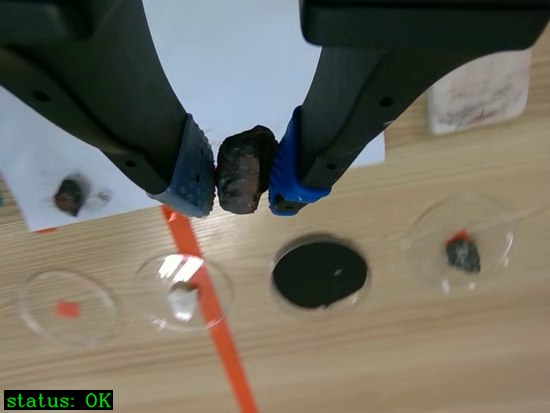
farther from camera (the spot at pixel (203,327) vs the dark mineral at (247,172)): The spot at pixel (203,327).
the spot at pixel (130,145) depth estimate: 9.3cm.
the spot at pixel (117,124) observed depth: 8.8cm.
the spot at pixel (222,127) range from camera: 24.6cm.
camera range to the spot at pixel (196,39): 22.1cm.
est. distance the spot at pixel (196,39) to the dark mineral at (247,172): 13.4cm.
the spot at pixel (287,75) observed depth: 23.0cm.
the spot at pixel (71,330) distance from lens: 33.5cm.
